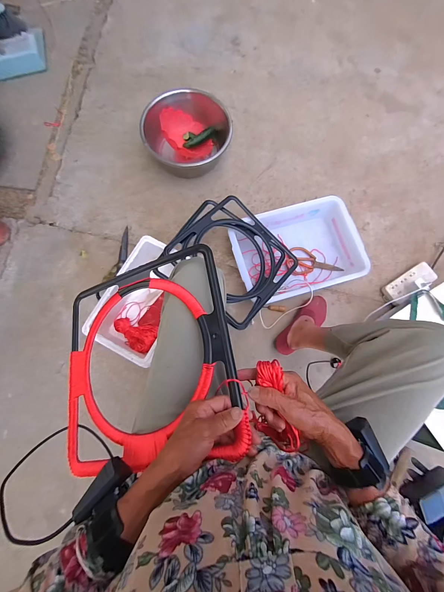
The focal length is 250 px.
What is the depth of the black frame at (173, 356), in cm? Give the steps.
Endpoints: (142, 265), (142, 470)
Actual span ~ 34.9 cm
Span in pixels = 470 - 265 = 205 px
Depth = focal length * actual span / span in pixels = 250 * 34.9 / 205 = 42.6 cm
